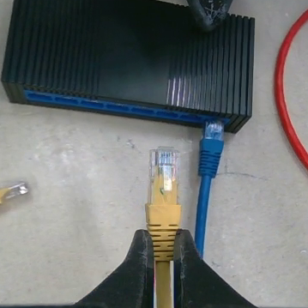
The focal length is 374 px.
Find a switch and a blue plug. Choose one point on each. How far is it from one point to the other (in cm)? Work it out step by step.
Switch: at (124, 56), depth: about 20.9 cm
Blue plug: at (212, 150), depth: about 21.9 cm
Difference in the image plane: about 7.2 cm
Depth difference = 21.9 - 20.9 = 1.0 cm
Straight-line distance = sqrt(difference in the image plane^2 + depth difference^2) = sqrt(7.2^2 + 1.0^2) = 7.3 cm
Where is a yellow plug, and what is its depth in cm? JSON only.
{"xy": [163, 189], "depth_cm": 14.4}
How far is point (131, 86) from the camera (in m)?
0.207
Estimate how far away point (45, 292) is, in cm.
20.6
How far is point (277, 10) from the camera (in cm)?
26.4
